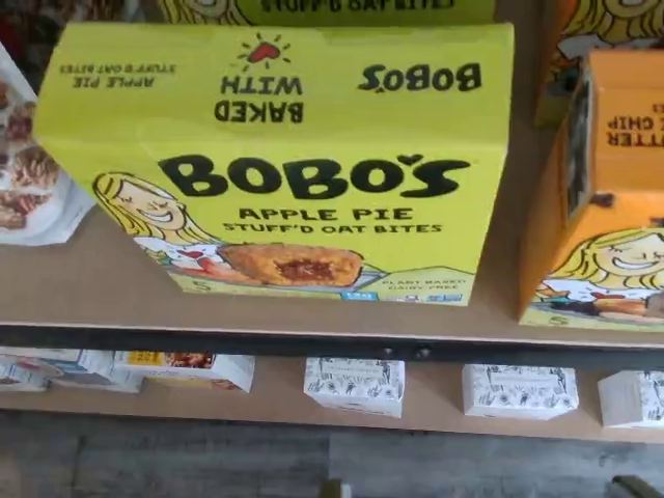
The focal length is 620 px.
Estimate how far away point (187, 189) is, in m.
0.228
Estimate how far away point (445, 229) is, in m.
0.243
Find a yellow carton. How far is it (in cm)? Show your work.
Position in the image: (316, 163)
Edge pixels: (61, 163), (502, 165)
Apparent size = √((502 - 61)² + (165 - 163)²) = 441 px
Physical size ≈ 15.1 cm
Depth = focal length × physical size / apparent size = 620 × 15.1 / 441 = 21.2 cm
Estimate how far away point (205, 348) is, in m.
0.386
